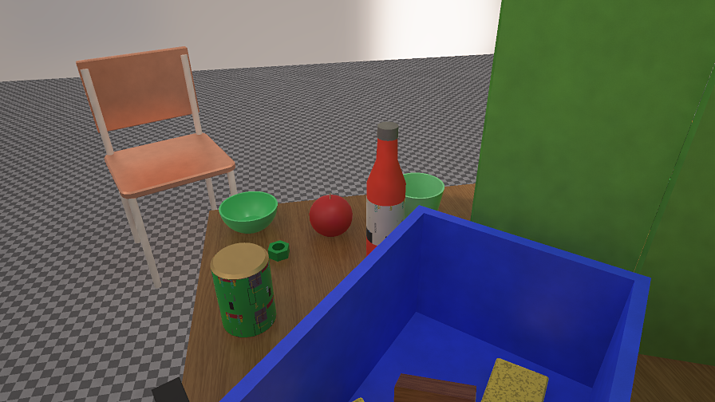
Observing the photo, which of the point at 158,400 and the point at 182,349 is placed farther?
the point at 182,349

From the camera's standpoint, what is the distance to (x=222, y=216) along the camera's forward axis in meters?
0.803

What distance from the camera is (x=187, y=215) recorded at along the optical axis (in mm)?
2402

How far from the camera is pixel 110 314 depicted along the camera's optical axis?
1.802m

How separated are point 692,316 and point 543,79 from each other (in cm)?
33.8

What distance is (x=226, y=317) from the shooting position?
61.0 cm

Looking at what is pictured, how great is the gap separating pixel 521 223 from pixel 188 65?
1794 millimetres

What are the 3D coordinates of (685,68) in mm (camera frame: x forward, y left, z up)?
(431, -305, 123)

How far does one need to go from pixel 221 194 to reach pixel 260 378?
2328mm

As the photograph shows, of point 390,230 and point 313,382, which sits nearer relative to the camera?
point 313,382

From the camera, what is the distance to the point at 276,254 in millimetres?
757

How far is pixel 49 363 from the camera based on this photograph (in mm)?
1606

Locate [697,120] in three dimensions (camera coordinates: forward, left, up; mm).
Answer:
(445, -325, 77)

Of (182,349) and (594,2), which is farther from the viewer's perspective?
(182,349)

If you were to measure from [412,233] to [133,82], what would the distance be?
1744 millimetres

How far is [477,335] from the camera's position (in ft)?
2.022

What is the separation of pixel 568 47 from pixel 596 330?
30.6 cm

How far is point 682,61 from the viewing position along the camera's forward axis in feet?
1.409

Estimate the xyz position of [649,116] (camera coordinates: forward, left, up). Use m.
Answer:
(0.462, -0.291, 0.084)

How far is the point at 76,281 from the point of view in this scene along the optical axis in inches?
77.62

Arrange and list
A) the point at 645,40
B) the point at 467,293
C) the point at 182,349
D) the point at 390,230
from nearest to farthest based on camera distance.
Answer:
1. the point at 645,40
2. the point at 467,293
3. the point at 390,230
4. the point at 182,349

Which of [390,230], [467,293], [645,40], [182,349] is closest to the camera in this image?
[645,40]

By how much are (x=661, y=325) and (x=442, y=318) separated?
264 mm
